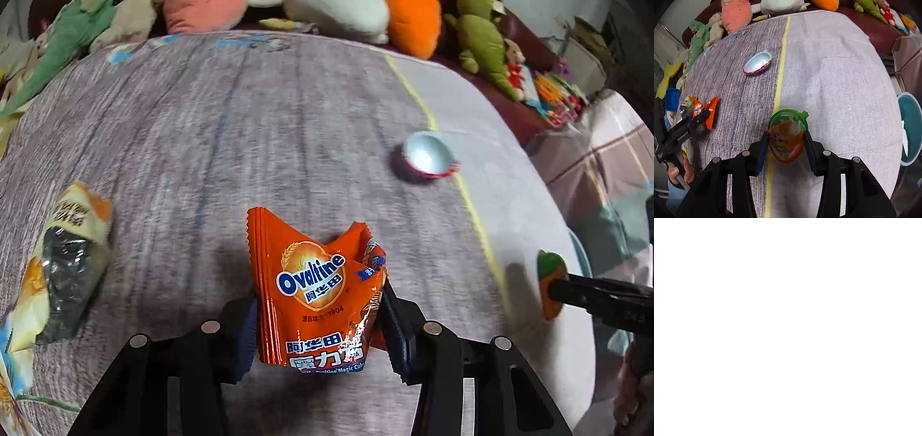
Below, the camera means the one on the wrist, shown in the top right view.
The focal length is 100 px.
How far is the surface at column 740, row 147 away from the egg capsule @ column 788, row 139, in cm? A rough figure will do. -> 12 cm
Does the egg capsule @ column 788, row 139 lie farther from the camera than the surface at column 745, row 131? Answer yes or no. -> no
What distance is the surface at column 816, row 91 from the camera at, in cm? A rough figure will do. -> 17 cm
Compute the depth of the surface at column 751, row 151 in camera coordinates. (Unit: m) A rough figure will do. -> 0.08 m
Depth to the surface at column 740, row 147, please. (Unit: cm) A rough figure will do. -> 17 cm
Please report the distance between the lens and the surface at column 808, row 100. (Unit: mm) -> 169 mm
